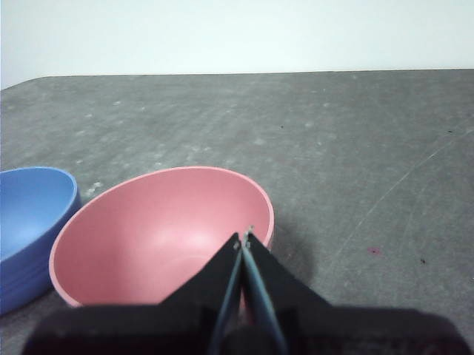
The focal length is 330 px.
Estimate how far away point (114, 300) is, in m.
0.24
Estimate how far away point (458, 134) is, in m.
0.44
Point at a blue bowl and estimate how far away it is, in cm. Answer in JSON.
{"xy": [40, 197], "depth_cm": 33.5}
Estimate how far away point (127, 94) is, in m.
0.74
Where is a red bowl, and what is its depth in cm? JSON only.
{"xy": [144, 237], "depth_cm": 29.0}
